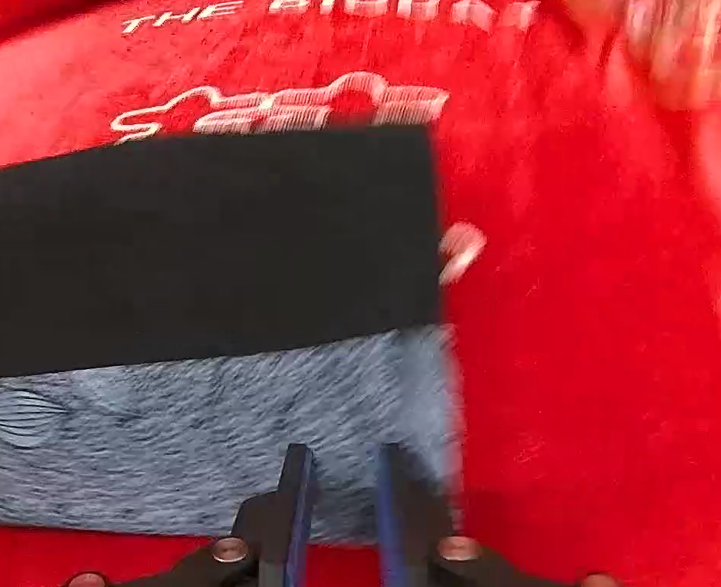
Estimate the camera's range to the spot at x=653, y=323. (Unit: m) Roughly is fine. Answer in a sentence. The z-distance from the camera to the spot at x=653, y=323 is 0.14 meters.
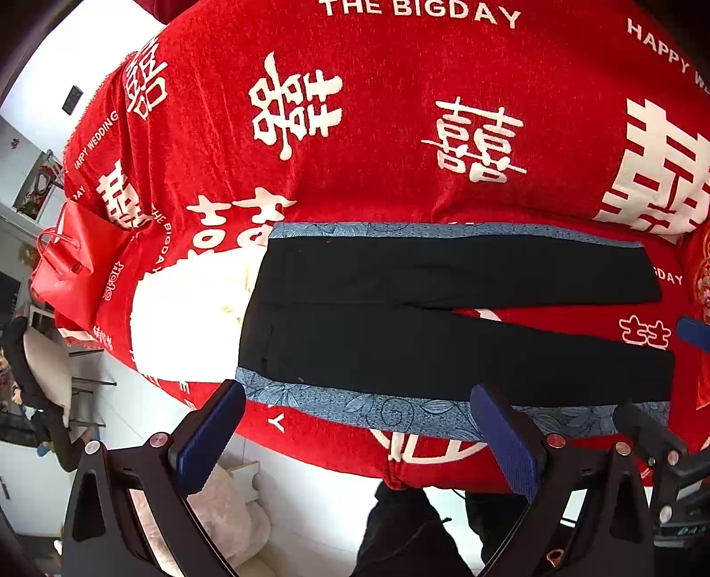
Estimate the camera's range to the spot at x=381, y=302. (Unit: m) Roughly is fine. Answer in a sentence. The z-distance from the camera to the spot at x=381, y=302 is 0.45 meters.
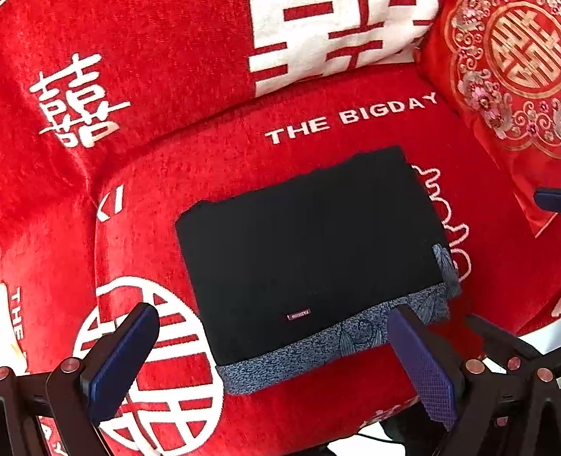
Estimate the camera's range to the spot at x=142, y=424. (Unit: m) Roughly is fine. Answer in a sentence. The z-distance from the camera to the spot at x=142, y=424 is 0.29 meters.
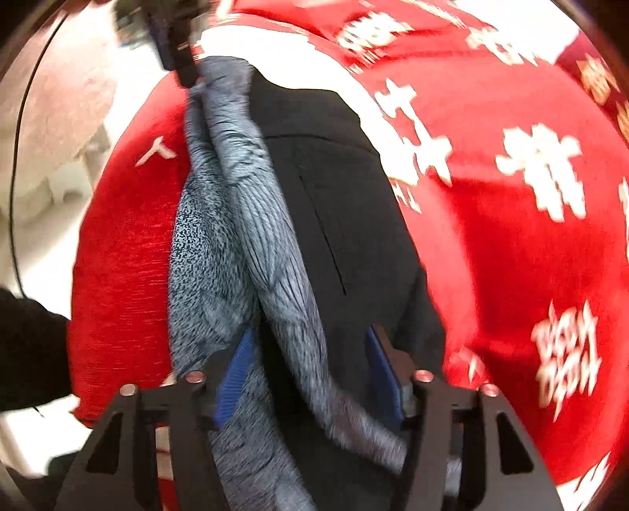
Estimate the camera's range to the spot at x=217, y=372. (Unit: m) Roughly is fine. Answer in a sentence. The z-distance from the camera to the spot at x=217, y=372 is 0.08 meters.
